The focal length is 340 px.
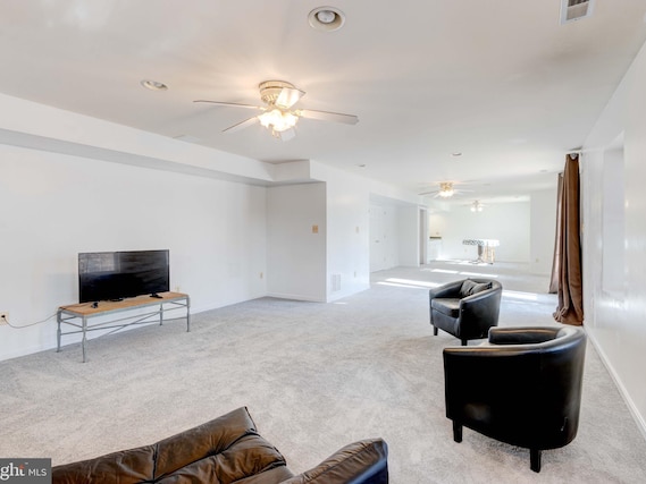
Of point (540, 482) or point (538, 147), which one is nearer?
point (540, 482)

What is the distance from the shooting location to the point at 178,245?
5.23 metres

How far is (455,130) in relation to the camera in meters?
4.00

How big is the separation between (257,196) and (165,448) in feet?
17.5

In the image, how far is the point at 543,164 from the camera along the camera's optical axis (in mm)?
5919

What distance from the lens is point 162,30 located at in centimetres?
209

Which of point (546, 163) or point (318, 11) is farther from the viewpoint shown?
point (546, 163)

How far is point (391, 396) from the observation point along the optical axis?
267 cm

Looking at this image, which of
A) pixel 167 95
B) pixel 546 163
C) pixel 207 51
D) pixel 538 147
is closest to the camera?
pixel 207 51

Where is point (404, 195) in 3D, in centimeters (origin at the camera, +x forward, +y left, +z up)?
(964, -235, 133)

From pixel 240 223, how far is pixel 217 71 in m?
3.82

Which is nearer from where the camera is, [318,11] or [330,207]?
[318,11]

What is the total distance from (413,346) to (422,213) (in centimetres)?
903

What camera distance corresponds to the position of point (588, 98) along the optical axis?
3012 mm

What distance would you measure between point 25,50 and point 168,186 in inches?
109

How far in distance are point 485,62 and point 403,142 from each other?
212cm

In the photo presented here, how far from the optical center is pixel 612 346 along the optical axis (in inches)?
116

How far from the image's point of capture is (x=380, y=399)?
263 cm

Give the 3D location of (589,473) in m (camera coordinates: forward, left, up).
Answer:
(1.78, -1.44, -1.25)

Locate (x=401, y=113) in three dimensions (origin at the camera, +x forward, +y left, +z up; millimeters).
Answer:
(3457, -807, 1315)

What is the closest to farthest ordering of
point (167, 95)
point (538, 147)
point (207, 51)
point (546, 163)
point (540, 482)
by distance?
1. point (540, 482)
2. point (207, 51)
3. point (167, 95)
4. point (538, 147)
5. point (546, 163)

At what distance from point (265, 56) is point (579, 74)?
2399mm

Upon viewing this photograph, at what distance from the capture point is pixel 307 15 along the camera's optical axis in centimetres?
192
